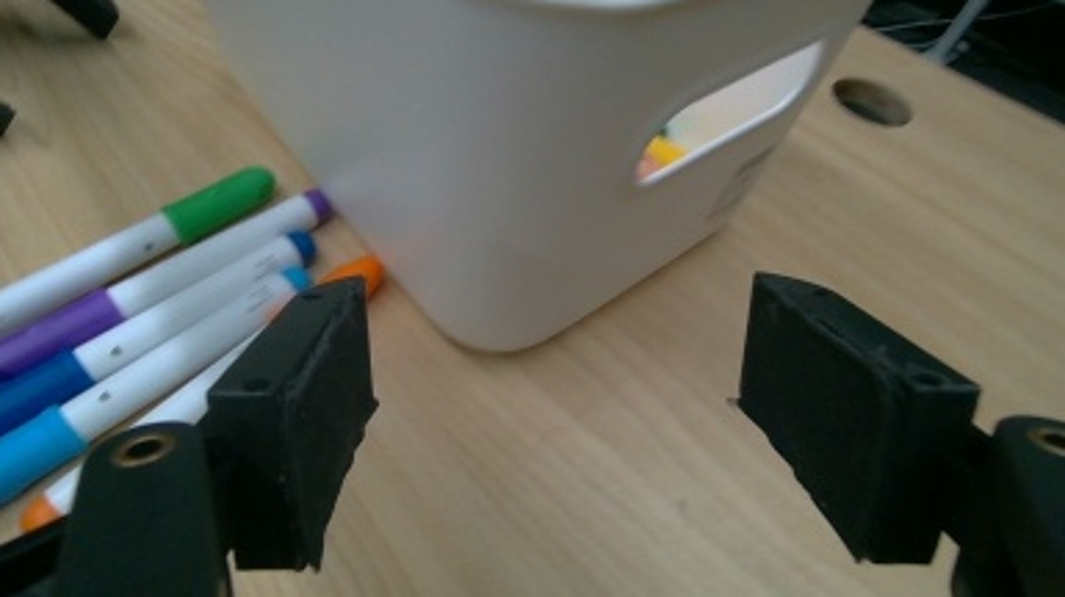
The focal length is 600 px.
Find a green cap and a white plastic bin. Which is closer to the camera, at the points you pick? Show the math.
Green cap: pixel (197, 214), depth ≈ 24.1 cm
White plastic bin: pixel (468, 70), depth ≈ 12.9 cm
Compare the depths: 12.9 < 24.1
Closer: white plastic bin
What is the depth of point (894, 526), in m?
0.072
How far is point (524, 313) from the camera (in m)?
0.205
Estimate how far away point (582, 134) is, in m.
0.137
